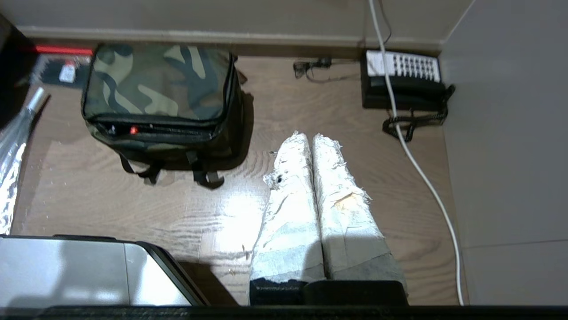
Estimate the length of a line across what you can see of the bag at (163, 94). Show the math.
True size ≈ 30.7 cm
Edge pixels: (158, 173), (167, 44)
Size in the image = √((167 - 158)² + (173 - 44)²) = 129 px
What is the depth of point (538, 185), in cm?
45.6
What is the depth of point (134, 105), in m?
0.595
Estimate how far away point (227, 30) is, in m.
0.766
